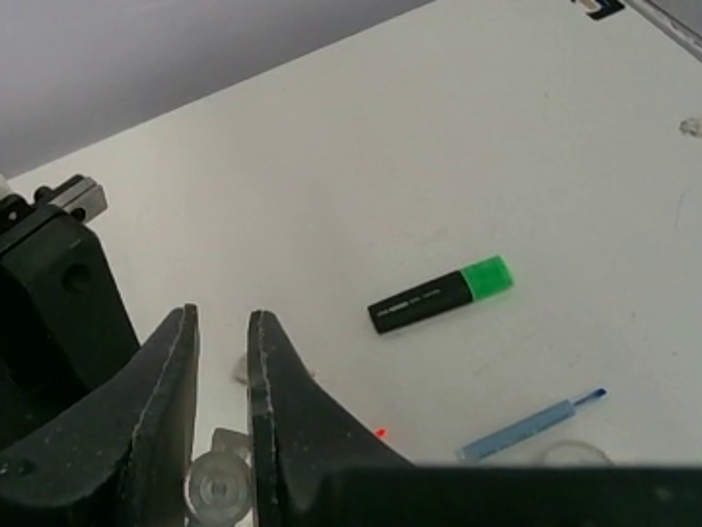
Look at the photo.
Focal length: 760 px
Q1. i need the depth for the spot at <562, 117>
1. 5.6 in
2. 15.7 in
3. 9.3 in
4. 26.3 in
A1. 4

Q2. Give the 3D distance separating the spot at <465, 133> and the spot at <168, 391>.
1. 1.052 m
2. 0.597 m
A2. 2

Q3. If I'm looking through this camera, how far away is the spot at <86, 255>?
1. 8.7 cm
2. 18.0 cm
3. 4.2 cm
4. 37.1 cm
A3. 2

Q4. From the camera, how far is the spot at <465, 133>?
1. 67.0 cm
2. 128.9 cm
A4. 1

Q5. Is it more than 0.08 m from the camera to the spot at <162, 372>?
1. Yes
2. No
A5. 1

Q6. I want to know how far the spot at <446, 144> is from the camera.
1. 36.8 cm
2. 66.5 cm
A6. 2

